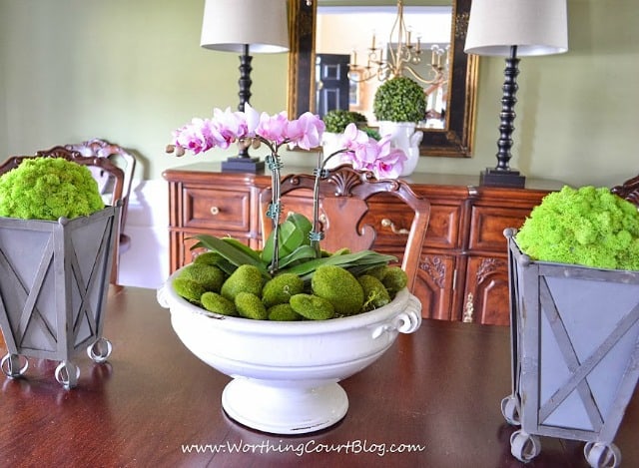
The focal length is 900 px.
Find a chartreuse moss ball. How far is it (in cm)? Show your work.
Pixel: (337, 288)
Opposite edges: (316, 269), (360, 308)
Size in the image = √((360 − 316)² + (308 − 269)²) = 59 px
Actual size ≈ 9.4 cm
Distance from the camera = focal length × actual size ÷ size in the image = 900 × 9.4 ÷ 59 = 143.4 cm
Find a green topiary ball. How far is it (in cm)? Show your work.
Pixel: (399, 101)
Opposite edges: (372, 103), (425, 100)
Size in the image = √((425 − 372)² + (103 − 100)²) = 53 px
Actual size ≈ 16.4 cm
Distance from the camera = focal length × actual size ÷ size in the image = 900 × 16.4 ÷ 53 = 278.5 cm
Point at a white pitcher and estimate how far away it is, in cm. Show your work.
Pixel: (403, 142)
Opposite edges: (393, 122), (416, 166)
Size in the image = √((416 − 393)² + (166 − 122)²) = 50 px
Actual size ≈ 15.4 cm
Distance from the camera = focal length × actual size ÷ size in the image = 900 × 15.4 ÷ 50 = 277.2 cm
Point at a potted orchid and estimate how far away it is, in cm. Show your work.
Pixel: (287, 288)
Opposite edges: (278, 115), (296, 432)
Size in the image = √((296 − 278)² + (432 − 115)²) = 318 px
Actual size ≈ 51.1 cm
Distance from the camera = focal length × actual size ÷ size in the image = 900 × 51.1 ÷ 318 = 144.6 cm
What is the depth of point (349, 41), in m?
3.041
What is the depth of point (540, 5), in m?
2.506
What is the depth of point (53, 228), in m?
1.496
